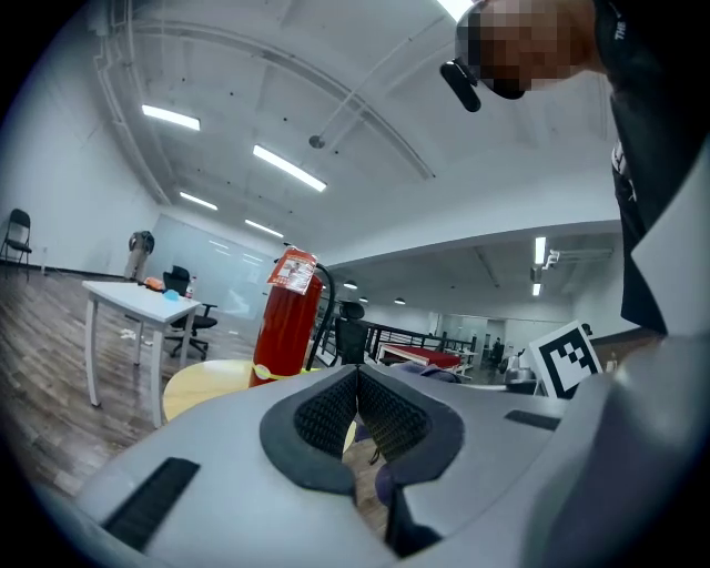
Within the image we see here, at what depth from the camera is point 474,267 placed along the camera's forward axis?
4.79 metres

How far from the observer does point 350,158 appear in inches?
105.68

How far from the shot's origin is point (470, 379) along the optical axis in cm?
370.3

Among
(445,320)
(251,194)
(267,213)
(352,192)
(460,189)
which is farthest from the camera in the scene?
(445,320)

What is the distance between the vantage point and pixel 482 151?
67.03 inches

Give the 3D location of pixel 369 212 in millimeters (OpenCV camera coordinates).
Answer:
(292, -1587, 3538)

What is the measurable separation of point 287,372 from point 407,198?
122.96 inches

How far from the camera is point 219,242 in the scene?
4.68 metres

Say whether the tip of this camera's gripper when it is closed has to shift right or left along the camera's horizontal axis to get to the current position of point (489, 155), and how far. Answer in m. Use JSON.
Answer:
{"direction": "right", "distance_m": 1.846}

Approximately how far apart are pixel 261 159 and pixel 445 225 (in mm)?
4019

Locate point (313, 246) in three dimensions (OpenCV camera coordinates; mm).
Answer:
(-1538, -1315, 5755)

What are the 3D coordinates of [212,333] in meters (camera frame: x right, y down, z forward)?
(-2.763, 0.951, 2.552)

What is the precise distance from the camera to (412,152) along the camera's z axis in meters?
2.01

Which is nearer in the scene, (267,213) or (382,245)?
(382,245)

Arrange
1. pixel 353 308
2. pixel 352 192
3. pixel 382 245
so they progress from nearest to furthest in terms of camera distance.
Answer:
pixel 353 308, pixel 382 245, pixel 352 192

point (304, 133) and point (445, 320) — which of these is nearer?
point (304, 133)

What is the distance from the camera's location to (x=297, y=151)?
2.68 meters

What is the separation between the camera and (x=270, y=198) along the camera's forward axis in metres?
4.44

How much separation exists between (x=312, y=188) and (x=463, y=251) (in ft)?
14.18

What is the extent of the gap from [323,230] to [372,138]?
11.661 ft

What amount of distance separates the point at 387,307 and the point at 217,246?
680.3cm

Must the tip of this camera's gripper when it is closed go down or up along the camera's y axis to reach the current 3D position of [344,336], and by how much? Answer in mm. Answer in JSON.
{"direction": "down", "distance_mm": 463}

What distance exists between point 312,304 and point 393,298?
21.575 ft

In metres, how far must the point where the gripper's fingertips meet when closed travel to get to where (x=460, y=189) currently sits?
2.71

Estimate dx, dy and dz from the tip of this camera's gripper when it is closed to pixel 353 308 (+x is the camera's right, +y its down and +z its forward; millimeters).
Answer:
(-40, 178, 1413)

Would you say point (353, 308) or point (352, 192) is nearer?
point (353, 308)

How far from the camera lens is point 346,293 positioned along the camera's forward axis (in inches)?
261.91
